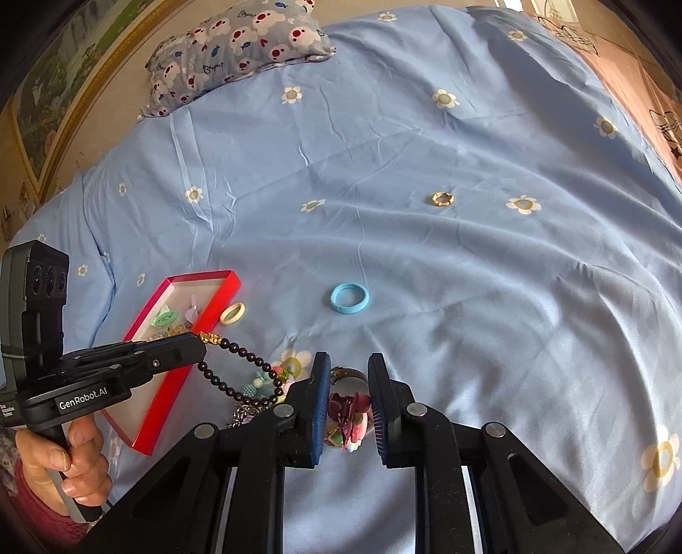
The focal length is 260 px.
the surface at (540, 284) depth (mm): 176
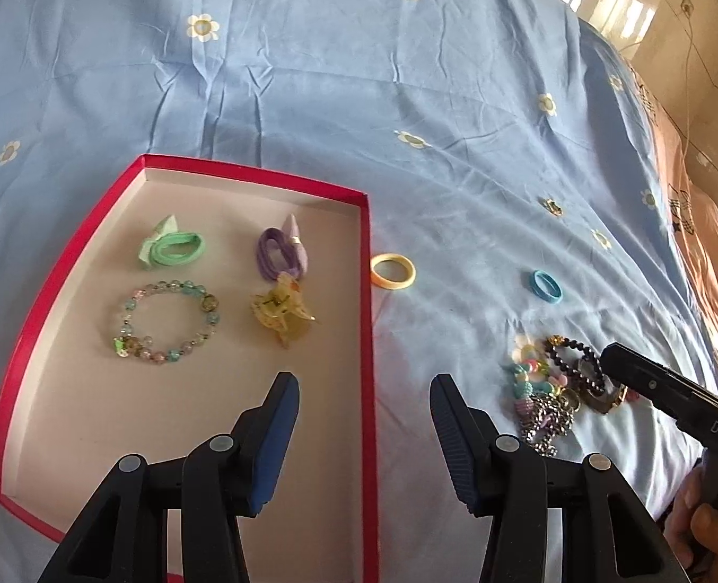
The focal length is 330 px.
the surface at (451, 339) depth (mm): 231
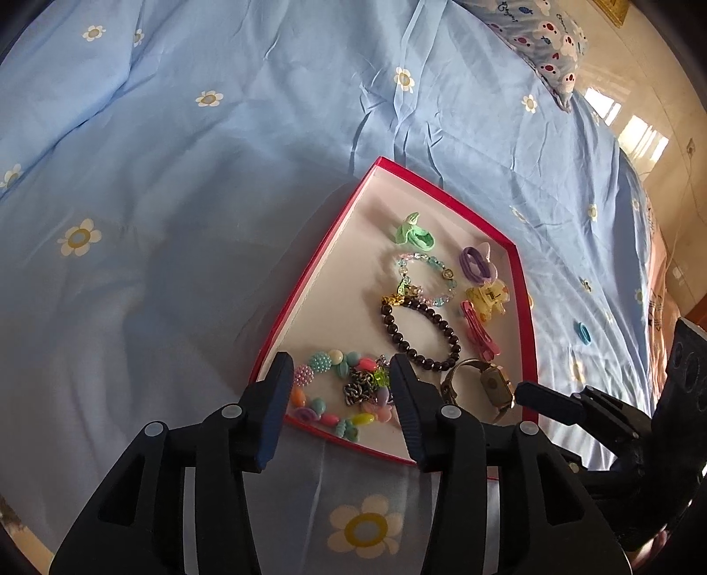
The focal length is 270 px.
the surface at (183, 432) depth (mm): 70
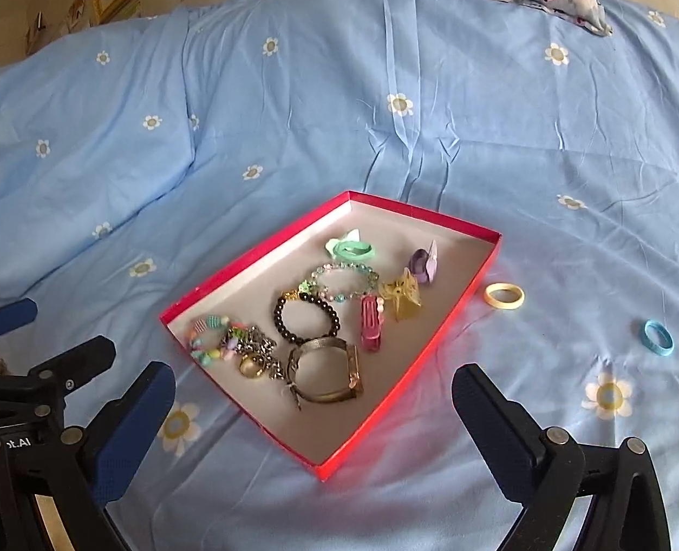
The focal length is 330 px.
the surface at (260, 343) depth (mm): 272
